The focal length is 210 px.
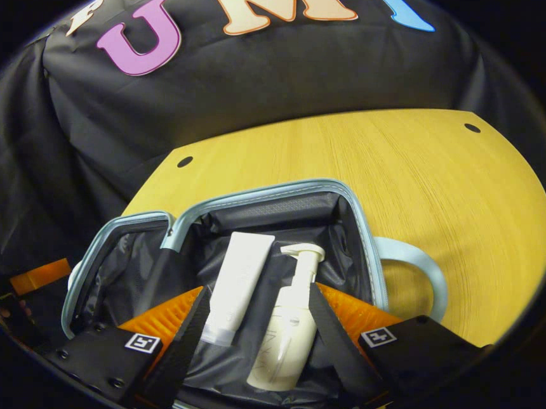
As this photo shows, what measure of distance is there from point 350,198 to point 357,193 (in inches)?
4.46

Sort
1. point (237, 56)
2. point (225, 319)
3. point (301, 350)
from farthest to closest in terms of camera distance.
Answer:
point (237, 56) > point (225, 319) > point (301, 350)

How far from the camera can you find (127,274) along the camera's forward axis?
0.822ft

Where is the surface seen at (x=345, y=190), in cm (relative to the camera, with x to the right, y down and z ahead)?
(8.7, -1.9, 23.3)

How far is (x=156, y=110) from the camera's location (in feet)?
1.688

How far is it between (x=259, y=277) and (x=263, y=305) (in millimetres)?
44

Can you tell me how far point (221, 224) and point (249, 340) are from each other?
0.618 ft

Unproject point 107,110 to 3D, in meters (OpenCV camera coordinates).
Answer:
(-0.593, -0.397, 0.476)

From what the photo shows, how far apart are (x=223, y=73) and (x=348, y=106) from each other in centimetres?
37.2

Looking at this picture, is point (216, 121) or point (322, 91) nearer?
point (322, 91)

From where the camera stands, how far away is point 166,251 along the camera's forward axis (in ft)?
0.746

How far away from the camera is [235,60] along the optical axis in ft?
1.328

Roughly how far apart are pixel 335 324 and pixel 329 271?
6.14 inches

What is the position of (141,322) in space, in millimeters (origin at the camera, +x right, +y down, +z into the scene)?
(-69, 73, 74)

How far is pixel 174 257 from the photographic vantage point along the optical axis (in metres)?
0.230

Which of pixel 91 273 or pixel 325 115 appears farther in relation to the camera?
pixel 325 115

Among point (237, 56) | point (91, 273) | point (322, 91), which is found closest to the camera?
point (91, 273)

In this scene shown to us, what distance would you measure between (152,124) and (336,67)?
61.9 cm

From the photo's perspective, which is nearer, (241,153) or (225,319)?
(225,319)

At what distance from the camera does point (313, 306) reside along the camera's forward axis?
12.3cm

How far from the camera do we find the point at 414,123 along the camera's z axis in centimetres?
41.9

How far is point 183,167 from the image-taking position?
0.565 m

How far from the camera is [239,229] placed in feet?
0.961
